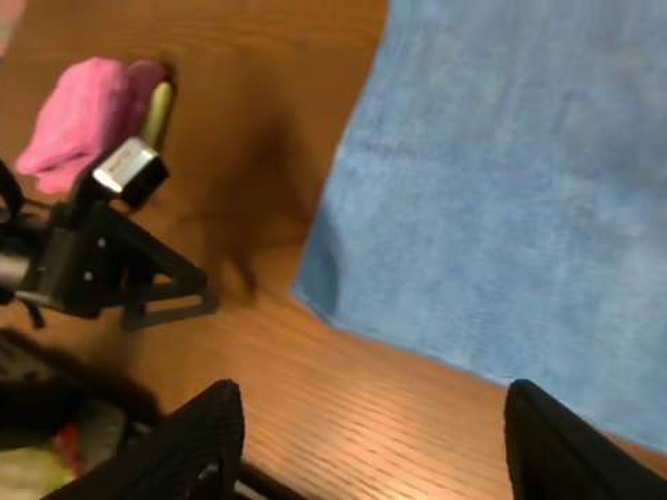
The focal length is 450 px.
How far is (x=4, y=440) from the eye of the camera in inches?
15.78

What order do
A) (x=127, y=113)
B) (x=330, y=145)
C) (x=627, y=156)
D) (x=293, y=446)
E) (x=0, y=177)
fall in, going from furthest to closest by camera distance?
(x=127, y=113) > (x=330, y=145) > (x=293, y=446) > (x=0, y=177) > (x=627, y=156)

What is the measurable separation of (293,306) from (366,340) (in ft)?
0.244

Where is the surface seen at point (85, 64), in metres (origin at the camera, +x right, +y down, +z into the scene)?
(-0.282, -0.212, 0.534)

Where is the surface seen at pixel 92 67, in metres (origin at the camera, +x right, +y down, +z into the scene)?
(-0.269, -0.205, 0.524)

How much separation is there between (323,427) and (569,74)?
317mm

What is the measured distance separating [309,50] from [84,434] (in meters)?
0.421

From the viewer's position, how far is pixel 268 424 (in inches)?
14.39

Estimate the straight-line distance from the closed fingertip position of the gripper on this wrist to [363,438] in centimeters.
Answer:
25.0

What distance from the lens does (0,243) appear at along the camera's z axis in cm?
30.5

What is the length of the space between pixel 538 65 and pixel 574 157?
8.1 cm

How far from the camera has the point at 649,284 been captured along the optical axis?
256 mm

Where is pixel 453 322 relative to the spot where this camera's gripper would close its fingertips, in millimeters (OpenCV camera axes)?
(77, 17, 215)

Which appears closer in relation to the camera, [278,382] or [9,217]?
[9,217]

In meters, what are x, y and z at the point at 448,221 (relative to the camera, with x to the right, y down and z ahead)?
(0.086, -0.021, 0.331)

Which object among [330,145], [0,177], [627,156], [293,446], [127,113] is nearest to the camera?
[627,156]

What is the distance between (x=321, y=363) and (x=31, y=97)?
0.679 m

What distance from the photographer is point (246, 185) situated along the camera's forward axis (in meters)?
0.447

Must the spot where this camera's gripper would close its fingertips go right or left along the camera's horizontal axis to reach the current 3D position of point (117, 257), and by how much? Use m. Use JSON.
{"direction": "left", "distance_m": 0.145}

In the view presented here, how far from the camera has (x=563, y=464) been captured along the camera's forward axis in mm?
65

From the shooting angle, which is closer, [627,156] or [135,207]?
[627,156]

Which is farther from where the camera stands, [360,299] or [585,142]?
[360,299]

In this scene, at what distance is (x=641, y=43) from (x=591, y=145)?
0.261 ft

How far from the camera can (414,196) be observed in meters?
0.350

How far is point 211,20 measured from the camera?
0.547 meters

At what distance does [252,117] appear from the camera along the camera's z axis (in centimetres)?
46.8

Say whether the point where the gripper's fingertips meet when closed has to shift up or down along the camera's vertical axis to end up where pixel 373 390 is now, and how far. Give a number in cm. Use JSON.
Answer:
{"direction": "down", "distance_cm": 6.9}
